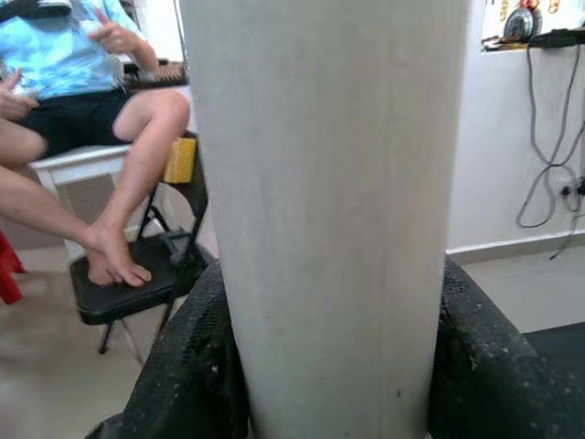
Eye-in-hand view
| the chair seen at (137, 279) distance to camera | 853 mm |
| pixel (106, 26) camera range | 976 mm |
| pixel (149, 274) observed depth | 872 mm |
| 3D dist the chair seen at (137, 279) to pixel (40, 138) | 469 mm |
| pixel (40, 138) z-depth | 955 mm |
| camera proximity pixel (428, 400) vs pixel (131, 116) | pixel (428, 400) |
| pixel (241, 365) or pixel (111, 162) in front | pixel (241, 365) |
